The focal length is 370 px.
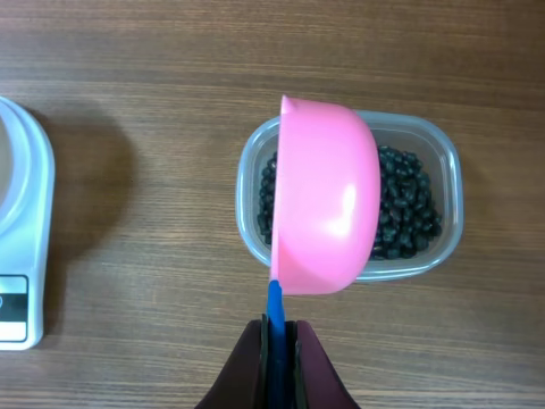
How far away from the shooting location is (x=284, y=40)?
359 mm

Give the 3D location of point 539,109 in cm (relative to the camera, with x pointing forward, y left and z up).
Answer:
(34.7, -25.9, 9.2)

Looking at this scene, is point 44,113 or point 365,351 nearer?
point 365,351

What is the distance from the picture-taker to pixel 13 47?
36.1 centimetres

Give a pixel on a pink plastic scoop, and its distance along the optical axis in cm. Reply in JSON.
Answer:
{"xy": [324, 198], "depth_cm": 10.5}

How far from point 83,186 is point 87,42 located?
144 millimetres

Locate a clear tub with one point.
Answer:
(453, 188)

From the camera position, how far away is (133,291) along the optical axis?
326 mm

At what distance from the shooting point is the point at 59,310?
32.4 centimetres

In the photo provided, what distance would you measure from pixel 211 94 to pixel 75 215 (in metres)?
0.167

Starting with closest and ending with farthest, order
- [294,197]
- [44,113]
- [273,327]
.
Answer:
[273,327] < [294,197] < [44,113]

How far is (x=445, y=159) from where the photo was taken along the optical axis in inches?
10.48

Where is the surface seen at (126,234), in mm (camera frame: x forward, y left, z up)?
(333, 131, -27)

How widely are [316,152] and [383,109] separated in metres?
0.269

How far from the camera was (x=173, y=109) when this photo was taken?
0.350 metres

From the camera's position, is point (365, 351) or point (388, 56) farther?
point (388, 56)

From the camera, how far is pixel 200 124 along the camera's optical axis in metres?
0.348

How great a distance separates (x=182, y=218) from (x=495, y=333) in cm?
29.6

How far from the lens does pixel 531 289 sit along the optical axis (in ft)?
1.057
